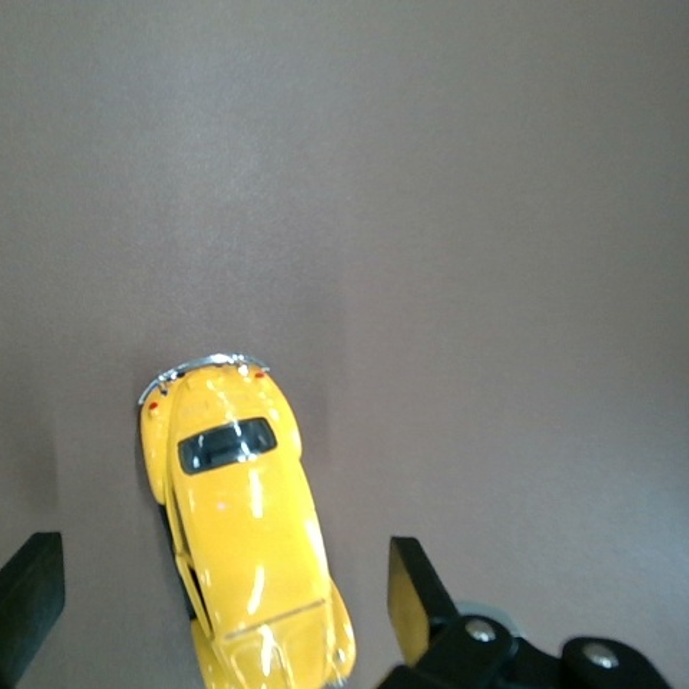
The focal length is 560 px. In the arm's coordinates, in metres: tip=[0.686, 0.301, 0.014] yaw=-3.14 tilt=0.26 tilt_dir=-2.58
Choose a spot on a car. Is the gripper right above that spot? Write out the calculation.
Car: pixel (236, 504)
Where the gripper would land: (231, 548)
Gap right in the picture ≈ 0.000 m
Gap up in the picture ≈ 0.016 m
Picture right, in the arm's axes = (cos(yaw), sin(yaw)) = (cos(-3.14), sin(-3.14)) = (-1.000, -0.002)
Picture up, in the arm's axes = (-sin(yaw), cos(yaw)) = (0.002, -1.000)
Move = gap right × picture right + gap up × picture up = 0.000 × (-1.000, -0.002) + 0.016 × (0.002, -1.000) = (0.000, -0.016) m
Target = tip + move = (0.686, 0.301) + (0.000, -0.016) = (0.686, 0.285) m
Distance to move = √(0.000² + (-0.016)²) = 0.016 m
Lined up (within 0.02 m)? 0.016 < 0.02, so yes
